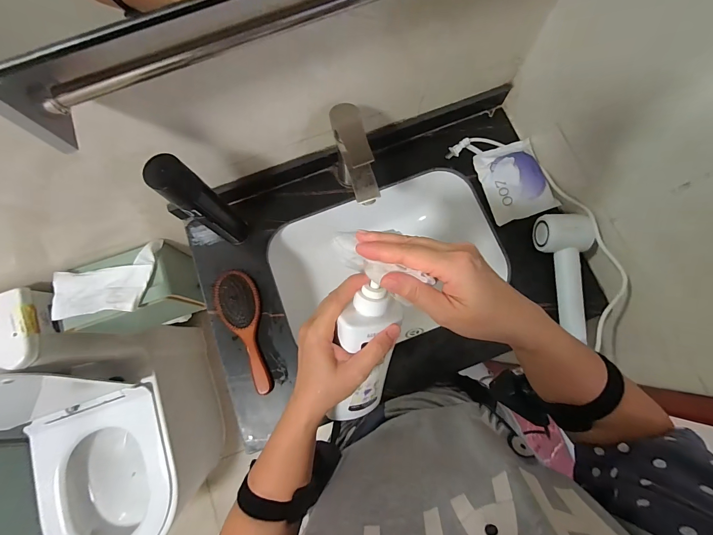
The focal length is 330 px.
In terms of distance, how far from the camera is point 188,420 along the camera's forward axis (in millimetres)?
1154

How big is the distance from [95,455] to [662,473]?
1.421 m

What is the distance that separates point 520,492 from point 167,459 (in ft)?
3.440

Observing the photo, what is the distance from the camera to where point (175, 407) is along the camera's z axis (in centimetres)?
111.8

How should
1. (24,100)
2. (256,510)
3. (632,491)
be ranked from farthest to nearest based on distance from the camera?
(256,510) → (24,100) → (632,491)

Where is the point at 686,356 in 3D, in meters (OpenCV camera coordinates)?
(0.494, 0.133, 0.487)

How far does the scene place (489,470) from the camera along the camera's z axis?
281mm

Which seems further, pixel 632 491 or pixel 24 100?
pixel 24 100

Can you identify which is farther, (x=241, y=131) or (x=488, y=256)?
(x=488, y=256)

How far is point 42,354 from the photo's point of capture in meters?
0.676

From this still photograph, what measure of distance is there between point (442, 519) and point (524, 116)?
682 mm

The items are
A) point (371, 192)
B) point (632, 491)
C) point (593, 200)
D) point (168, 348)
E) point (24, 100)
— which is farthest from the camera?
point (168, 348)

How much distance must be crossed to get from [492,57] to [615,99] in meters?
0.219

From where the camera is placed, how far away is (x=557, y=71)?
0.538 meters

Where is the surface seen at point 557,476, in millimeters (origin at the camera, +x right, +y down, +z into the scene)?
(171, 178, 278)

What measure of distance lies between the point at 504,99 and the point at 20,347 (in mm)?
1101

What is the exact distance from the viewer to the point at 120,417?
0.953 metres

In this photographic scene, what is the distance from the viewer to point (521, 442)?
0.413 metres

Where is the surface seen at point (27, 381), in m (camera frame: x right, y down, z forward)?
(-0.921, 0.319, 0.912)

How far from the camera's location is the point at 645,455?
272 millimetres

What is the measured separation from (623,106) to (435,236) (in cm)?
36.8

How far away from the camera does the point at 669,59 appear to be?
0.388 metres

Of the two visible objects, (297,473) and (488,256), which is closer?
(297,473)
